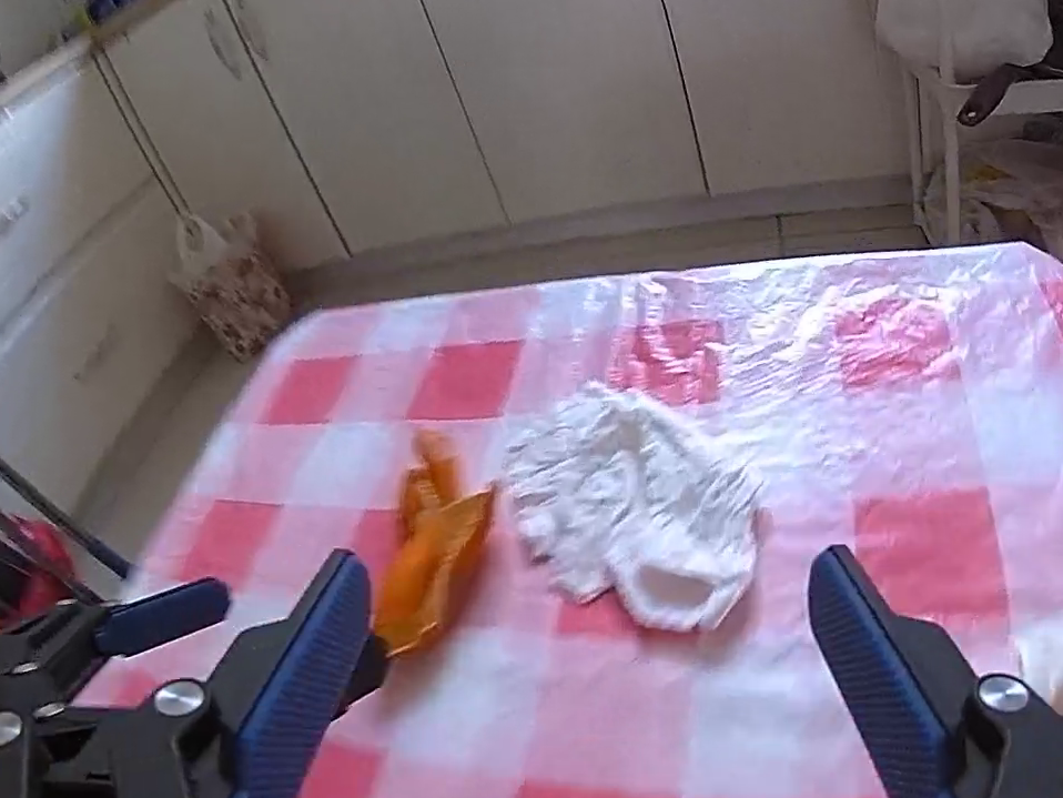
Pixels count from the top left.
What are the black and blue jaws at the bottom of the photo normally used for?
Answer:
Gripping and picking up objects
narrower than 2 inches, the object located at (634, 518)? Reply YES or NO.
Answer:
NO
Distance of the object located at (634, 518) from the lens? Use a full sentence.
Answer:
From the lens, the object located at (634, 518) is about 10.6 inches away.
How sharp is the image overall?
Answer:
Somewhat blurry, with soft details
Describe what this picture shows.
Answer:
A gripper reaches over a table with a red and white checked cover, on which lie a crumpled white cloth-like item and a crumpled orange item, with pale cabinets behind.
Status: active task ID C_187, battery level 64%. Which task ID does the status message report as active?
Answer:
C_187
